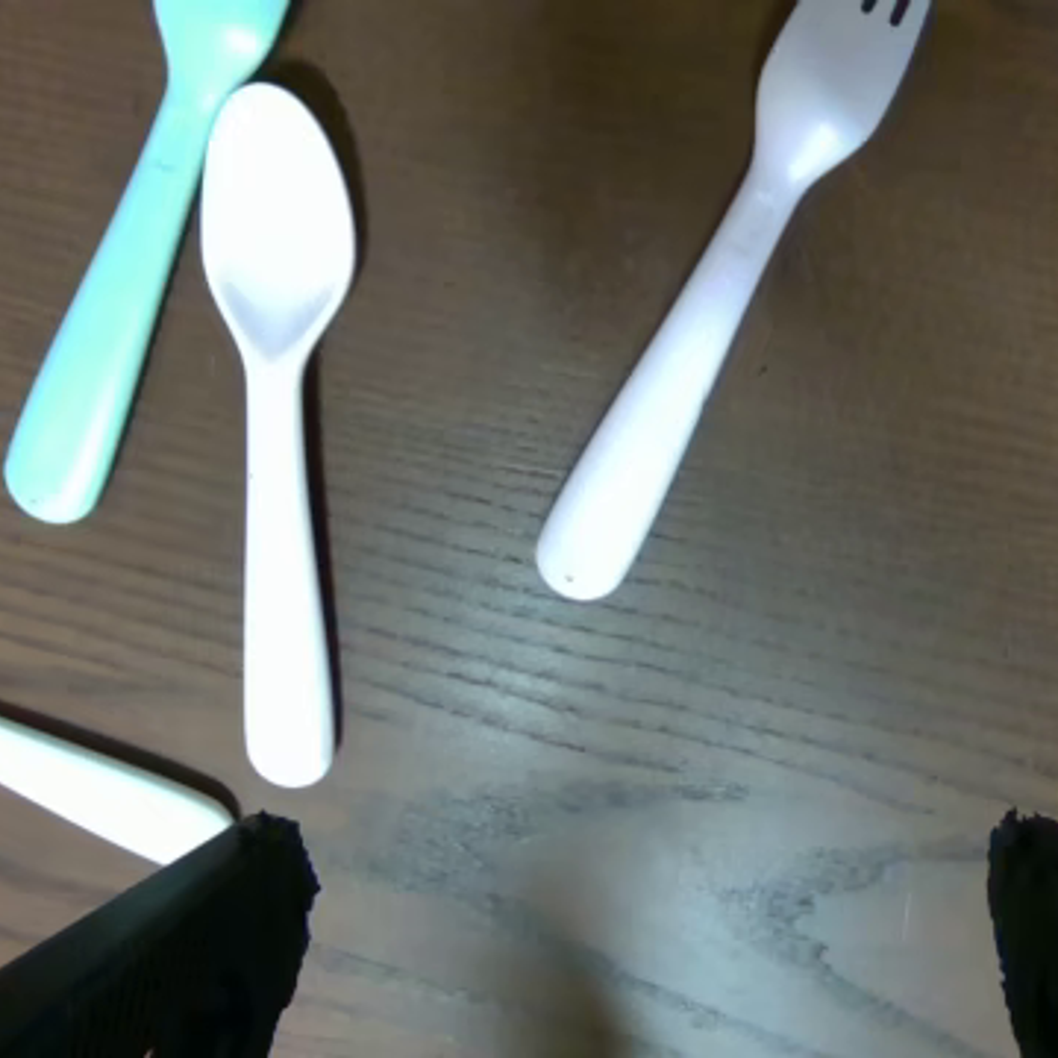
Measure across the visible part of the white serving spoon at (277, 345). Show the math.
True span ≈ 15.9 cm
Edge pixels: (277, 89), (277, 783)
Apparent span = 783 − 89 = 694 px
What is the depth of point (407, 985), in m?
0.26
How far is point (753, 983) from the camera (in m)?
0.26
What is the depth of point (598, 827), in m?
0.24
